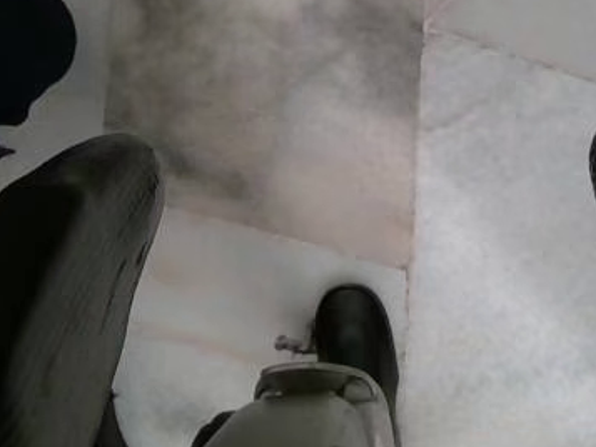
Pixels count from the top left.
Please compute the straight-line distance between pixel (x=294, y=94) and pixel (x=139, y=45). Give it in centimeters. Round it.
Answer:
16 cm
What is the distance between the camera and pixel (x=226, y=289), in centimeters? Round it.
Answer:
66 cm
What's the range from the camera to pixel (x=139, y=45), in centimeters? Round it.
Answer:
66 cm
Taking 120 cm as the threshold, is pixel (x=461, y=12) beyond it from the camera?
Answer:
No
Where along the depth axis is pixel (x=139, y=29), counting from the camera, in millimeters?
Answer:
663 mm
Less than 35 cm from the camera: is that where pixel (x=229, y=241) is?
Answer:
No
